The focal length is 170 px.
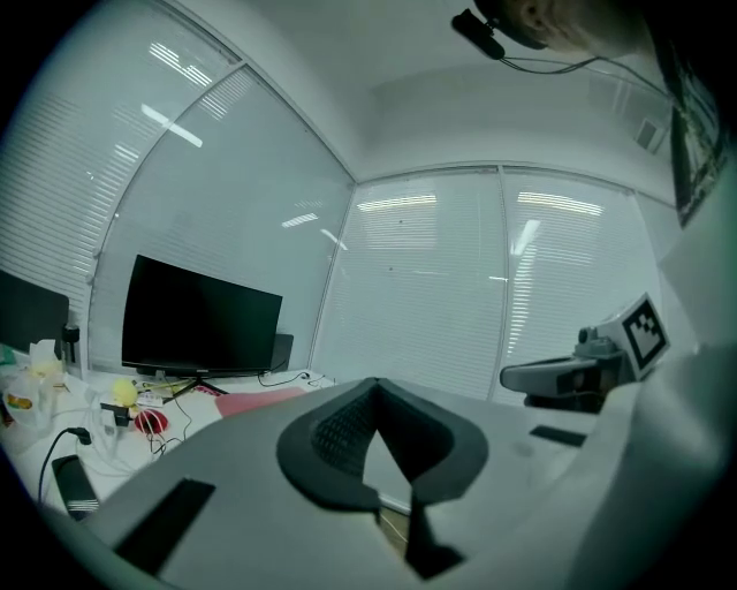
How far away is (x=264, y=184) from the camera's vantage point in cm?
75.9

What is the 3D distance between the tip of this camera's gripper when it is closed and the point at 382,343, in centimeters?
93.0

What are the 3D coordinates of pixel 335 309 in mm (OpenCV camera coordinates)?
(-253, 104, 1211)

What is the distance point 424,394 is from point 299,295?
1.12m

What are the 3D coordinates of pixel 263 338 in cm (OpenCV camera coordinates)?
(-49.0, 19.7, 70.3)

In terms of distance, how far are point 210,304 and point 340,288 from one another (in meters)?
0.82

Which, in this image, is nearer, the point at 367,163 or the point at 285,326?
the point at 285,326

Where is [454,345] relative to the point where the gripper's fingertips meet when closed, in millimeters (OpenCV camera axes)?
(424, 210, 732)

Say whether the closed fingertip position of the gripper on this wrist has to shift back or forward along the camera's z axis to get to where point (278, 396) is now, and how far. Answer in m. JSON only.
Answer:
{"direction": "forward", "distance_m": 0.573}

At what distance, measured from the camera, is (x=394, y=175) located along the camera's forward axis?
4.121ft

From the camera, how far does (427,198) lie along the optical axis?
1092 mm

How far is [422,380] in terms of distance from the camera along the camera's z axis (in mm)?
866

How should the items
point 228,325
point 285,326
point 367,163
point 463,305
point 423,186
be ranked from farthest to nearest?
point 367,163, point 423,186, point 285,326, point 463,305, point 228,325

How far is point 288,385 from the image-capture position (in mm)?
828

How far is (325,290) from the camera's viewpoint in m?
1.27

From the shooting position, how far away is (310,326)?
3.906 feet

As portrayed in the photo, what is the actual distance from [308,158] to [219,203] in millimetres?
678

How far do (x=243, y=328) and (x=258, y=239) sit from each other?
1.547 ft

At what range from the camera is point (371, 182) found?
1.36 meters

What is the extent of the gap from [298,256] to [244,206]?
42.9 centimetres

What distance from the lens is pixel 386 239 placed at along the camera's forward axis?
115.8 centimetres

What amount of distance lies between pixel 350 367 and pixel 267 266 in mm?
778

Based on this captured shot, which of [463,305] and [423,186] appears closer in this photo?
[463,305]

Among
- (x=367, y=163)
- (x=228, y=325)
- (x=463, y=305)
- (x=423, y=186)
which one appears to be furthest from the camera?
(x=367, y=163)

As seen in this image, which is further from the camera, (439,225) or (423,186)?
(423,186)

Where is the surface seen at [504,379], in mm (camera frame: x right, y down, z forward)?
(147, 93, 153)

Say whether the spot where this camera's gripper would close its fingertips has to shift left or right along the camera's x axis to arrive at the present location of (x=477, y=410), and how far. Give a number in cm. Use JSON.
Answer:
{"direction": "right", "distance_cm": 3.7}
